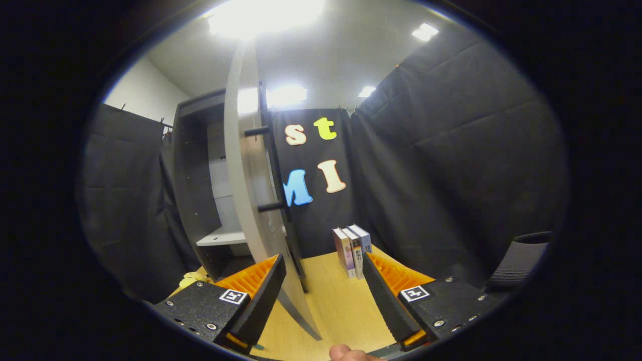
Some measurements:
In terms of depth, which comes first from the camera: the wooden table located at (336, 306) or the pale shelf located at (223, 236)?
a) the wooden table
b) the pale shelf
a

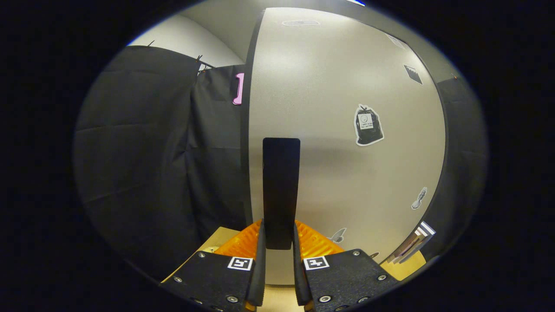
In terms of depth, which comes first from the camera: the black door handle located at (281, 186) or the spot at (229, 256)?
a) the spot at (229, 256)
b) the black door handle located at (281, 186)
a

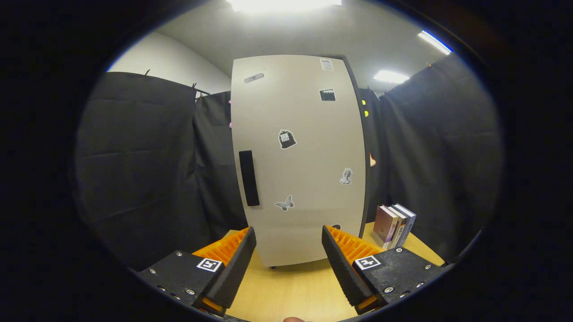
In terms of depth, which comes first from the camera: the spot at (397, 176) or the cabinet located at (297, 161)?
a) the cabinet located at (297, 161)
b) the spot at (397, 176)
a

